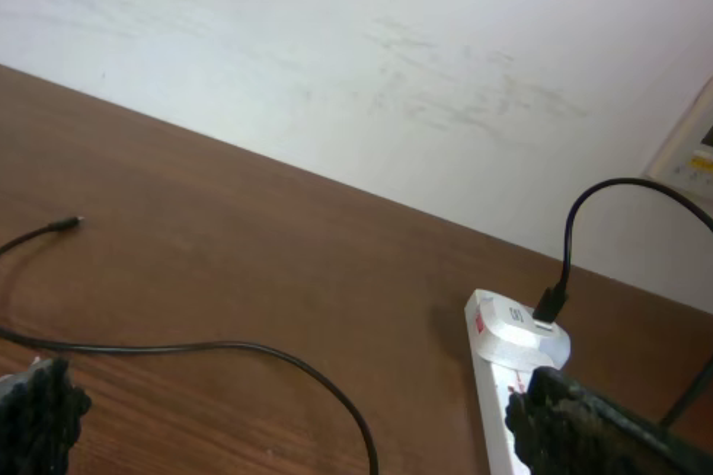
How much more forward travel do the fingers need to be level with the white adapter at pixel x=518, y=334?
207mm ahead.
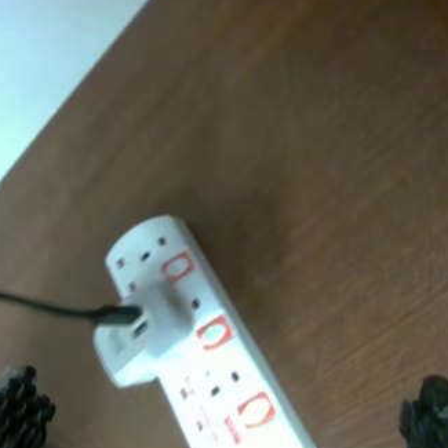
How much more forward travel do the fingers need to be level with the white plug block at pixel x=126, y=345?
157mm ahead.
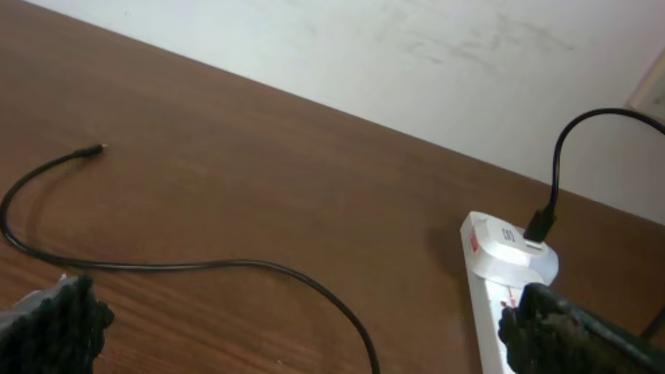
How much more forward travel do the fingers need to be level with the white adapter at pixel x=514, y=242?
217mm ahead.
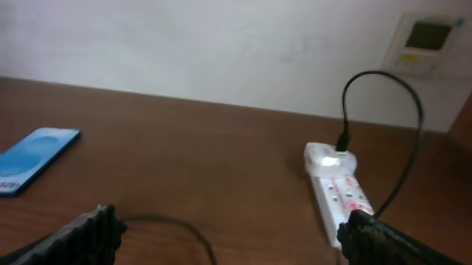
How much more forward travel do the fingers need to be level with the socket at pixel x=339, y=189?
201mm ahead.
